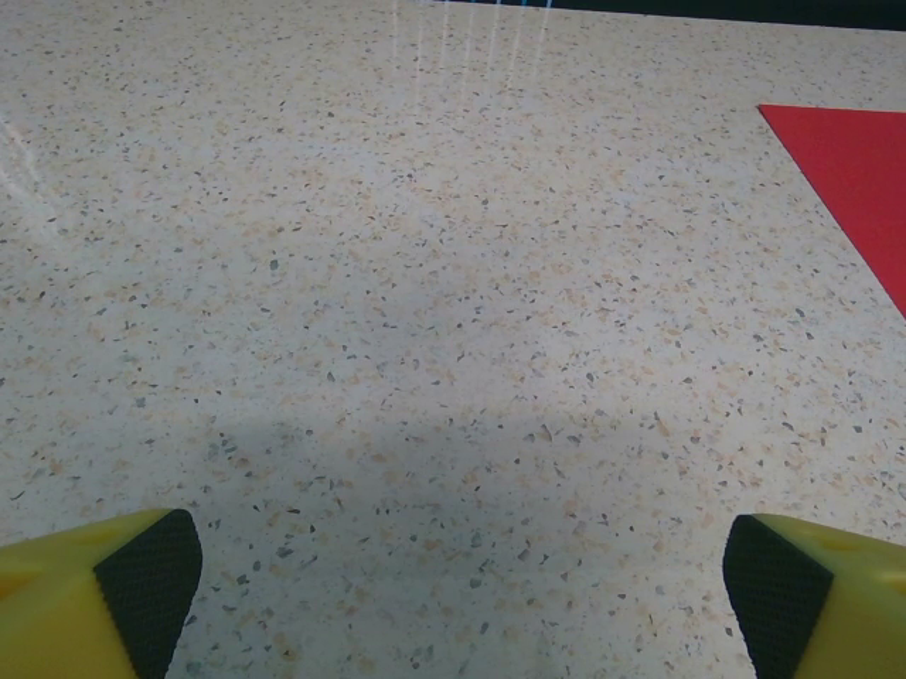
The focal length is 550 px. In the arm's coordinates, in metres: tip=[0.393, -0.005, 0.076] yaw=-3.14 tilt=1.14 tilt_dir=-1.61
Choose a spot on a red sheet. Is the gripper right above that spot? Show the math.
Red sheet: at (847, 152)
Spot straight below the gripper: (435, 623)
Gap right in the picture ≈ 0.216 m
Gap up in the picture ≈ 0.238 m
Picture right, in the arm's axes = (cos(yaw), sin(yaw)) = (cos(-3.14), sin(-3.14)) = (-1.000, -0.002)
Picture up, in the arm's axes = (-sin(yaw), cos(yaw)) = (0.002, -1.000)
Move = gap right × picture right + gap up × picture up = 0.216 × (-1.000, -0.002) + 0.238 × (0.002, -1.000) = (-0.216, -0.238) m
New position = tip + move = (0.393, -0.005) + (-0.216, -0.238) = (0.177, -0.243) m
Distance to move = √((-0.216)² + (-0.238)²) = 0.321 m
Lined up (within 0.02 m)? 0.321 ≥ 0.02, so no
